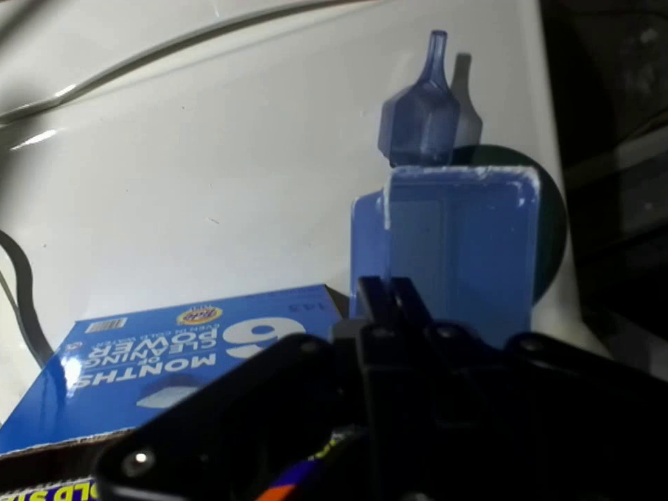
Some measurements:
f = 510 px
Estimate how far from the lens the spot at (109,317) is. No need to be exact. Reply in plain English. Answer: The distance between the lens and the spot at (109,317) is 56cm.
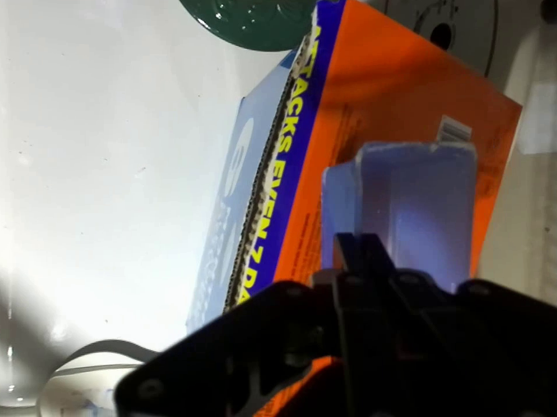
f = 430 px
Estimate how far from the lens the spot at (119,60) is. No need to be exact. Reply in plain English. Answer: The distance between the lens and the spot at (119,60) is 48cm.
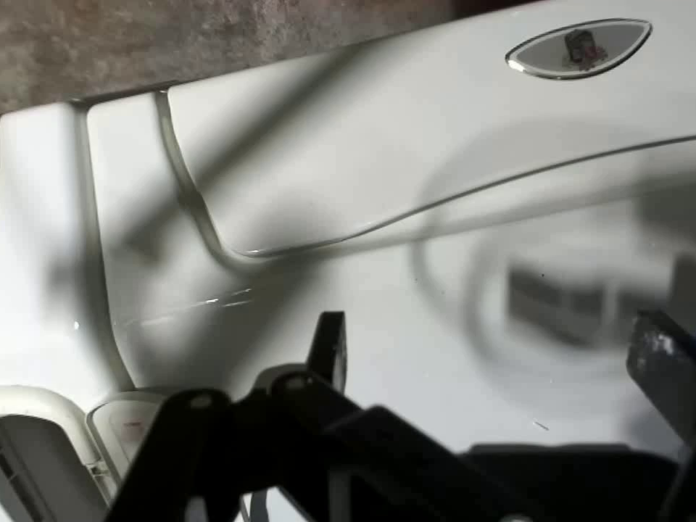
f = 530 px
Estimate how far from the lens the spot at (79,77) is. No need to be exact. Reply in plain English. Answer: The distance between the lens and the spot at (79,77) is 105cm.
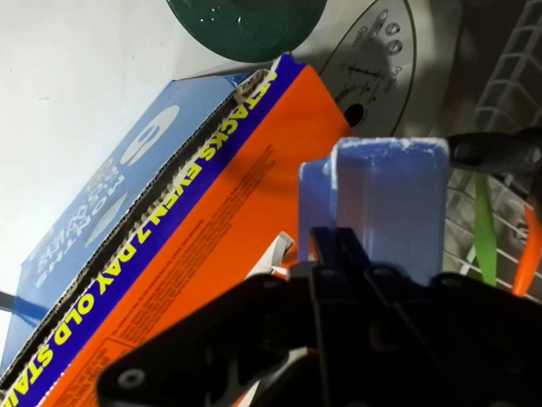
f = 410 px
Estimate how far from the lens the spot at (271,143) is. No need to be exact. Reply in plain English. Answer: The distance between the lens and the spot at (271,143) is 25cm.
